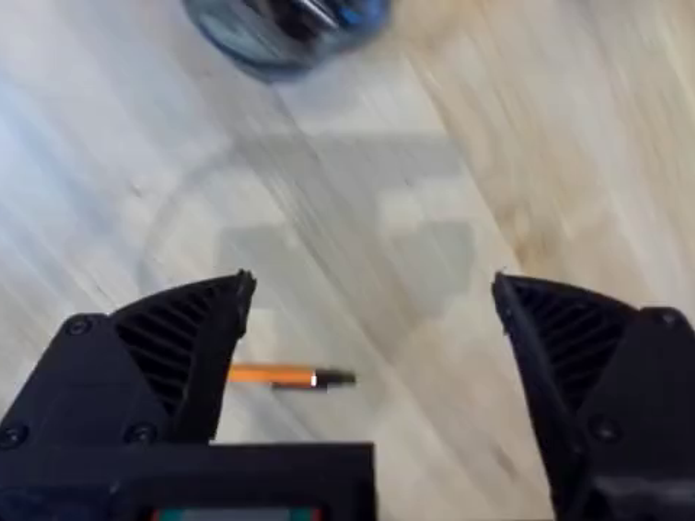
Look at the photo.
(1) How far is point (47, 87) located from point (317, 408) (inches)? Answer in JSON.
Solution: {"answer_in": 12.0}
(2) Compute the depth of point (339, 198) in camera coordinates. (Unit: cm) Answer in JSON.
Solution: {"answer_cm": 39.9}
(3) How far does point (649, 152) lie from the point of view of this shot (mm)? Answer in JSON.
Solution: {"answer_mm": 434}
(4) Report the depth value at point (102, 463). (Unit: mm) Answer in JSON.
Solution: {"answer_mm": 103}
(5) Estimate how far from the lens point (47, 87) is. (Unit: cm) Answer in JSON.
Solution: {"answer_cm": 35.2}
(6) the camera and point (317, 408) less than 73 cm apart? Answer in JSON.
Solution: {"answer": true}
